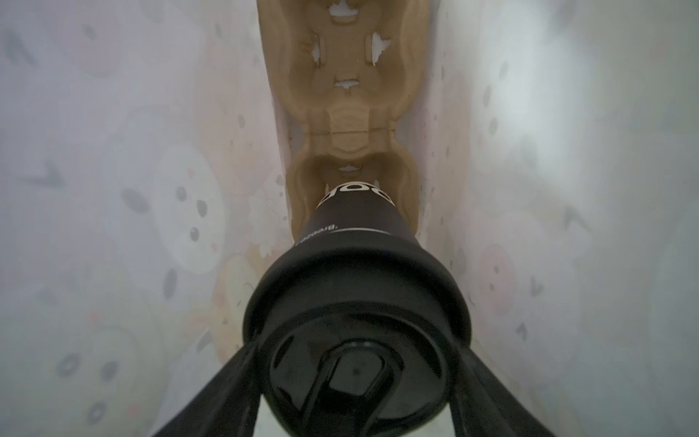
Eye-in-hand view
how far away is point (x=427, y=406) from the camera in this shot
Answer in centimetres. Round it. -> Roughly 9 cm
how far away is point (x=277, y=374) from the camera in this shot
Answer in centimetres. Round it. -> Roughly 8 cm
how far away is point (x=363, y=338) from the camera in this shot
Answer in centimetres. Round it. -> Roughly 7 cm
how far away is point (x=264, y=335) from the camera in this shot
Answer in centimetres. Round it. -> Roughly 8 cm
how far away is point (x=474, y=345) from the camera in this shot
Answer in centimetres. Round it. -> Roughly 17 cm
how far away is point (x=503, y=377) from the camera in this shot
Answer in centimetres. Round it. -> Roughly 15 cm
